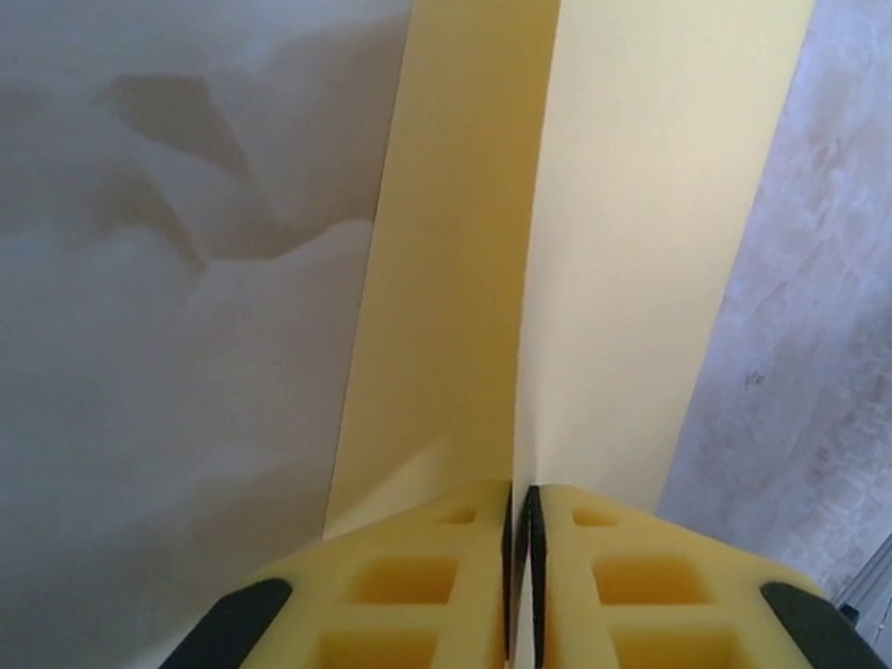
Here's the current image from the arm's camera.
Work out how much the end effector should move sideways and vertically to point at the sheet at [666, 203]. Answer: 1.1 inches to the right, 1.1 inches up
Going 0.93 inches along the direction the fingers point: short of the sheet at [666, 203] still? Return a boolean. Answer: true
